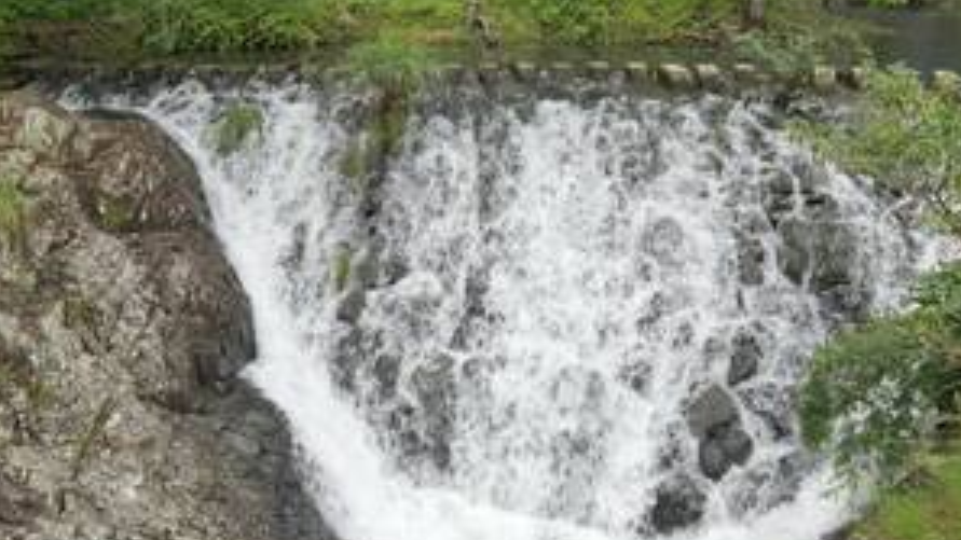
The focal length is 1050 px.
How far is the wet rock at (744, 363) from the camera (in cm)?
766.0
